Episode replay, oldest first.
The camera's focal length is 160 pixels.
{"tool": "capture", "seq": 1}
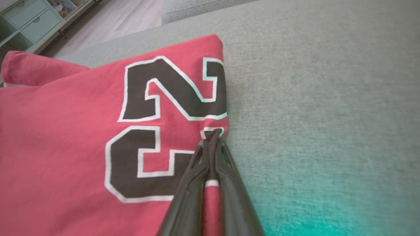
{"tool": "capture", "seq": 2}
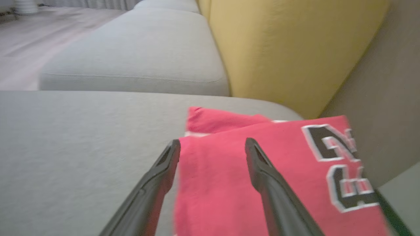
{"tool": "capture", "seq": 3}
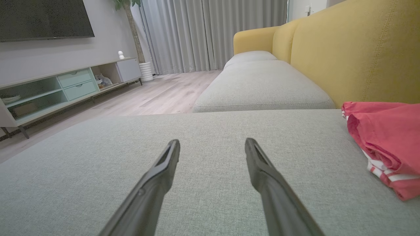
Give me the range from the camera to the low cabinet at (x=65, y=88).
175.0 cm
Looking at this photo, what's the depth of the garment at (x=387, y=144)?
21.1 cm
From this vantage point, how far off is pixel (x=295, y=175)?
22.1 cm
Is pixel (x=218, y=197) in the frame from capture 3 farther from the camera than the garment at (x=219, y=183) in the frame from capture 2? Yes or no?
Yes
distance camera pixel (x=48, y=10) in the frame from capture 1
150.1 cm
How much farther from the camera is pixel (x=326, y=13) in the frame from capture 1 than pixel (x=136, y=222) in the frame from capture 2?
9.5 cm
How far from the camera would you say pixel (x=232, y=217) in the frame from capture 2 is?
13.3 cm
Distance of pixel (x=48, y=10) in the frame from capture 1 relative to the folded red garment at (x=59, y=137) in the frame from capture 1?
240.9 cm
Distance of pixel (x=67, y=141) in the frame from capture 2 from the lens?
19.9 cm
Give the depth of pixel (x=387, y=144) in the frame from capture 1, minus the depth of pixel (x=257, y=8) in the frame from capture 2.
-29.3 cm
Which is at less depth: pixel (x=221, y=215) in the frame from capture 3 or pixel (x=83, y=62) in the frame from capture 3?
Pixel (x=221, y=215) in the frame from capture 3
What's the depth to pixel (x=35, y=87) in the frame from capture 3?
165.8 cm
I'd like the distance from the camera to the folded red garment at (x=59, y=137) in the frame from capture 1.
10.0 cm
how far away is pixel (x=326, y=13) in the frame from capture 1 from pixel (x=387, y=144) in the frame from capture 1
14.4 cm
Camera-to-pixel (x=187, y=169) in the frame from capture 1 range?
8.0 cm
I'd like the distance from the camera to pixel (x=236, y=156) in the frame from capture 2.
16.1 cm
